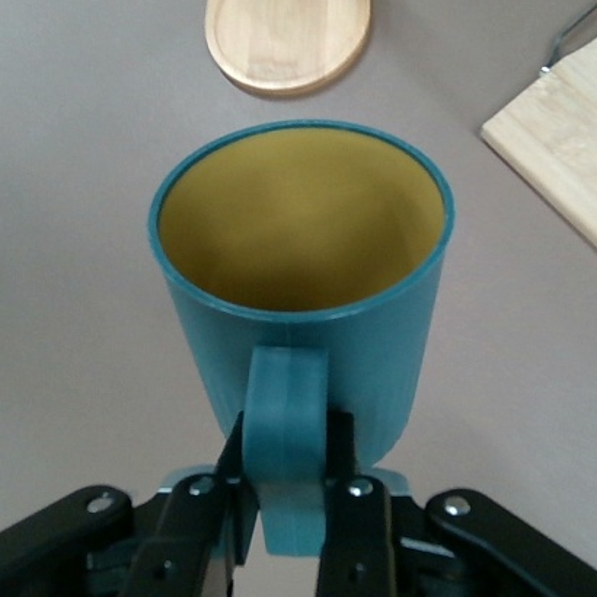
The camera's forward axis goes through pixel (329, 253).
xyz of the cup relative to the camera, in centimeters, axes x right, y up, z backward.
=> (-1.0, 0.7, -19.0)
